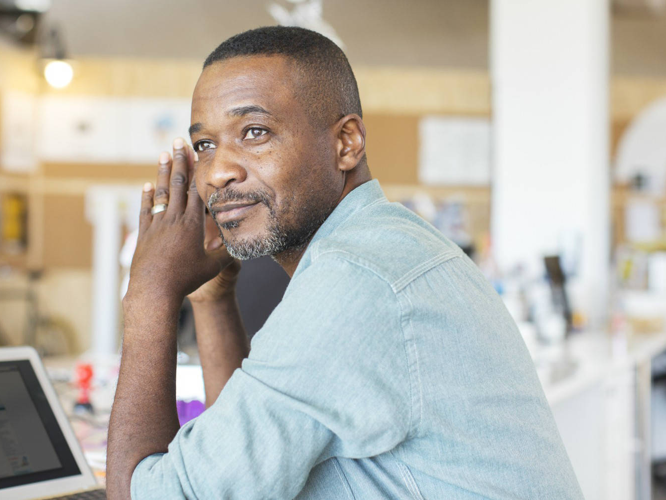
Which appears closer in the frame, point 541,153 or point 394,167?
point 541,153

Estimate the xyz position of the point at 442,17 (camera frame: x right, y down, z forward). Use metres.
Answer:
(0.87, -1.85, 6.27)

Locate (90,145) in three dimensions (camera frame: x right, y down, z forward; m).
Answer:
(-2.26, -0.98, 7.35)

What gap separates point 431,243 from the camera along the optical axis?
0.81 m

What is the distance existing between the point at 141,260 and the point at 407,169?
647 centimetres

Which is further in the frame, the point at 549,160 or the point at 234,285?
the point at 549,160

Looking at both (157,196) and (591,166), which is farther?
(591,166)

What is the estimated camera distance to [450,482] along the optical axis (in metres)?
0.76

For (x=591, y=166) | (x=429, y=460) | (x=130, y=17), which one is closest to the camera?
(x=429, y=460)

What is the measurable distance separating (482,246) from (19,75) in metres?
4.52

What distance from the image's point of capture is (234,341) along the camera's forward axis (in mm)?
1195

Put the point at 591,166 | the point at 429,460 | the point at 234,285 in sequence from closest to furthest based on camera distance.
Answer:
the point at 429,460, the point at 234,285, the point at 591,166

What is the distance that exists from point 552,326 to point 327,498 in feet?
8.23

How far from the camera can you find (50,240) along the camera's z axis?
291 inches

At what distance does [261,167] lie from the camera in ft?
2.95

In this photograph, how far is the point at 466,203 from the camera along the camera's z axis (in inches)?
285

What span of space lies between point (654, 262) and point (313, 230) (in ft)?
15.1

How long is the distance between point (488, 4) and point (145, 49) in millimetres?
3069

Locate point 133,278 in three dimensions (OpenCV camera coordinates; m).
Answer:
(-0.23, 0.03, 0.91)

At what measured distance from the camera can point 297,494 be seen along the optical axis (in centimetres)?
76

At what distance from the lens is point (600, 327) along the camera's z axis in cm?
434

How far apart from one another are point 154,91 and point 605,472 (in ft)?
19.1

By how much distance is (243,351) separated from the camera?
1197mm
